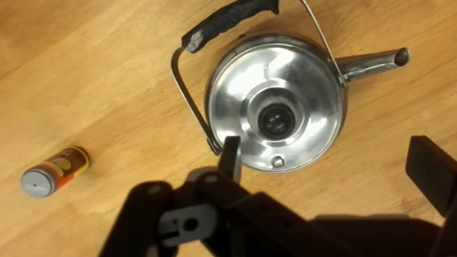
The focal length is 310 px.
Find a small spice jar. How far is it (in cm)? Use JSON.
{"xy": [57, 170], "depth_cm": 27.0}
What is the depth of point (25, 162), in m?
0.314
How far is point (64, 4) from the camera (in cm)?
27.5
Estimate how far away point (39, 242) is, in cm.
33.8
